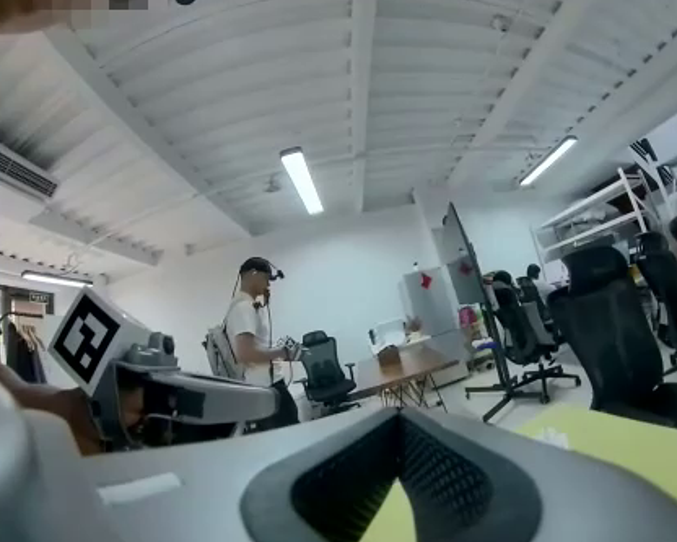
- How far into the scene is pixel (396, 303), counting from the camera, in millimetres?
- Approximately 3331 mm.
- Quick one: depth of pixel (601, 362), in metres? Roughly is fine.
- Approximately 0.52 m.
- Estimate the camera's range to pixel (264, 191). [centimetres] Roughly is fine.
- Approximately 243 cm.
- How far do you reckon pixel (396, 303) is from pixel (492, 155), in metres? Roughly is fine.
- Approximately 2.54 m.
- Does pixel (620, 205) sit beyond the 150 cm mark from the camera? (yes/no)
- Yes.
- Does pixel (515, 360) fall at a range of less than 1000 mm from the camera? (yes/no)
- No.
